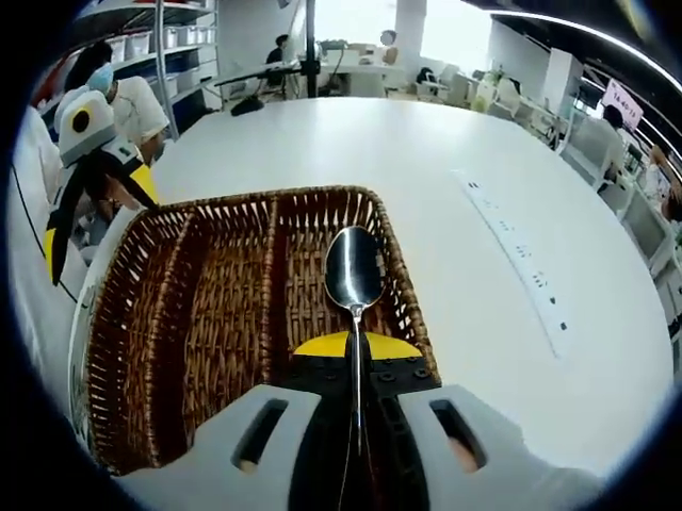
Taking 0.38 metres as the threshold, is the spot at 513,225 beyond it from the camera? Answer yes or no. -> no
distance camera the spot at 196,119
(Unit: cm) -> 224.5
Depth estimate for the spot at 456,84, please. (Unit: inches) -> 123.9
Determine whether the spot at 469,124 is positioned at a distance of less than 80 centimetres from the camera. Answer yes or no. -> yes
